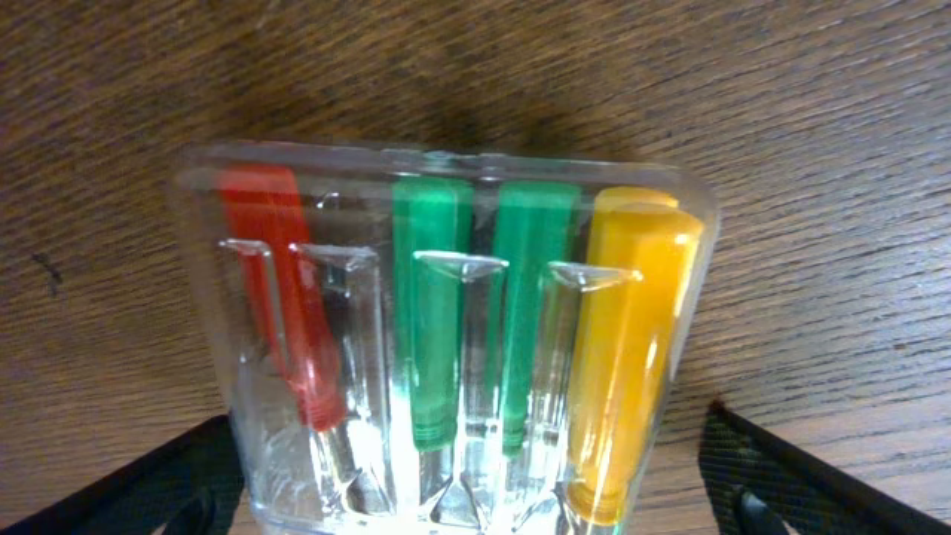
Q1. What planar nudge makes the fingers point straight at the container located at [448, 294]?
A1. 0.003m left and 0.039m up, roughly.

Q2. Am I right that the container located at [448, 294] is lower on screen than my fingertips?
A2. No.

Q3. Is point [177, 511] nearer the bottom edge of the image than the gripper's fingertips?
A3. Yes.

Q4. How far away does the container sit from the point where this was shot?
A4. Looks like 0.068m.

